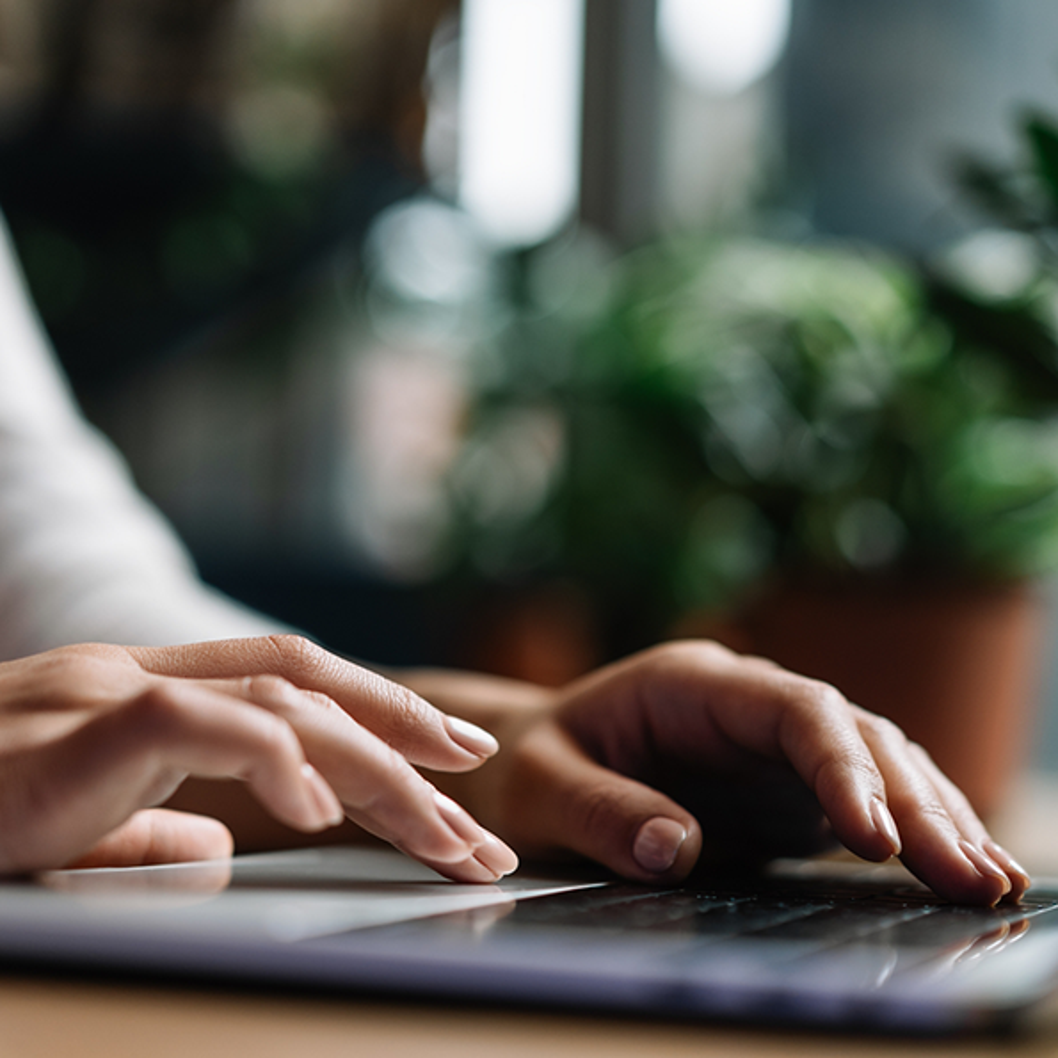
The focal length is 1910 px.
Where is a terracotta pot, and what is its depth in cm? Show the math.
Position in the image: (920, 664)
Edges: (760, 600), (1030, 710)
Apparent size = √((1030 − 760)² + (710 − 600)²) = 292 px
Actual size ≈ 13.0 cm
Distance from the camera = focal length × actual size ÷ apparent size = 1910 × 13.0 ÷ 292 = 85.0 cm
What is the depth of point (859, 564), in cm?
88.6
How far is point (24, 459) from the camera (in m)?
0.74
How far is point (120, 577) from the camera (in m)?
0.69
